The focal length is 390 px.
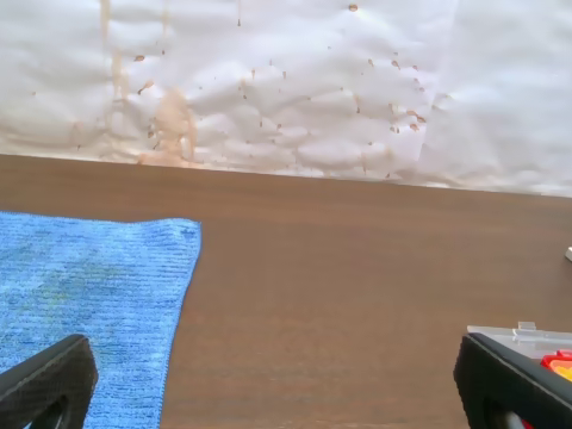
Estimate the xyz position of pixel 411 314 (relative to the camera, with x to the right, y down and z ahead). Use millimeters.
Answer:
(117, 93, 368)

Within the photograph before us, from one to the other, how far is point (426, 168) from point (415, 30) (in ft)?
0.677

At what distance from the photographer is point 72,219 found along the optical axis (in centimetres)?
42.7

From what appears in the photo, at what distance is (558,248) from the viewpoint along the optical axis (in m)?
0.510

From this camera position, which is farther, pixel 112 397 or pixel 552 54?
pixel 552 54

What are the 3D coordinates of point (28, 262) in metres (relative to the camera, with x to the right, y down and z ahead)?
(-0.247, 0.046, 0.355)

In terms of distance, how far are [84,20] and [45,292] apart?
37.5cm

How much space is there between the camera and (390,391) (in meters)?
0.291

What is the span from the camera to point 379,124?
59.2 cm

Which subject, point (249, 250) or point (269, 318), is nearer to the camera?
point (269, 318)

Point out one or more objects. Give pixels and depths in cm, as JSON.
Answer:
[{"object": "cloth", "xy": [37, 286], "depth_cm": 33.0}]

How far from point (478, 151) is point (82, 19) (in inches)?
23.95

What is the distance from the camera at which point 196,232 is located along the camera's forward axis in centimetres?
42.4

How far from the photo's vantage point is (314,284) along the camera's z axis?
38.8 centimetres

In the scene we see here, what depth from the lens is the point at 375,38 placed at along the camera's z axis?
0.540 metres

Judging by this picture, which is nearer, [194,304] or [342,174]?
[194,304]

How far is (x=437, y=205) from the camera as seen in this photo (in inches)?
22.81

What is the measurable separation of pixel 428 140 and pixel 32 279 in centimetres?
55.3
